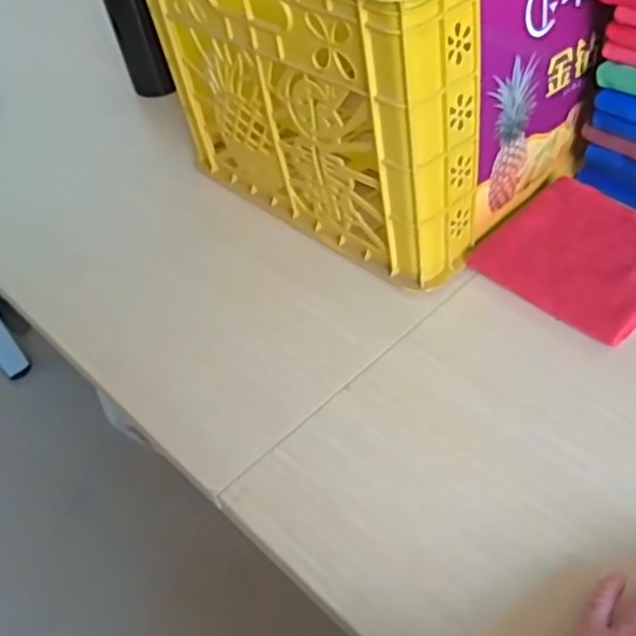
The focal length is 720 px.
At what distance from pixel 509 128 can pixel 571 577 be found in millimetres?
383

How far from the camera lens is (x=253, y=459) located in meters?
0.571

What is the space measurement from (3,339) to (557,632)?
1.637 meters

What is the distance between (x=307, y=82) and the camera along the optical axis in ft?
2.034

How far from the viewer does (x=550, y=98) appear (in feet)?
2.162

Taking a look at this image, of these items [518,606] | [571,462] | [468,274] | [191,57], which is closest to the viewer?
[518,606]

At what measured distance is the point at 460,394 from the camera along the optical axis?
58.0 cm

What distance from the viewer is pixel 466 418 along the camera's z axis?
0.564 metres

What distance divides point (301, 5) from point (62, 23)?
1493mm

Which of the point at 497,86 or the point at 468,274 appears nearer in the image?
the point at 497,86

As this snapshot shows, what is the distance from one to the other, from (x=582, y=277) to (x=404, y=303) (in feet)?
0.541

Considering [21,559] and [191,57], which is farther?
[21,559]

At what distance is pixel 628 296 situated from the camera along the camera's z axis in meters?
0.608

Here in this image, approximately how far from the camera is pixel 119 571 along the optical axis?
2228 mm

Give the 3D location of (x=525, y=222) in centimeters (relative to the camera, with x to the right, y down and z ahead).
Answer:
(20.8, -9.5, 69.1)

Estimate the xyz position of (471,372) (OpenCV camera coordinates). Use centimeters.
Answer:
(13.1, 4.6, 59.3)

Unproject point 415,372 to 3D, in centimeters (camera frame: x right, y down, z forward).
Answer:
(8.5, 4.6, 60.6)

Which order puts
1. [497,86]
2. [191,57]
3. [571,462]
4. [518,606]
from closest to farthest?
1. [518,606]
2. [571,462]
3. [497,86]
4. [191,57]

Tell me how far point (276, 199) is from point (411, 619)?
475 millimetres

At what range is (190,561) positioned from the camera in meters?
2.253

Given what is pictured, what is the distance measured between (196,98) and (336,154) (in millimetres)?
242

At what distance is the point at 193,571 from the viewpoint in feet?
7.394
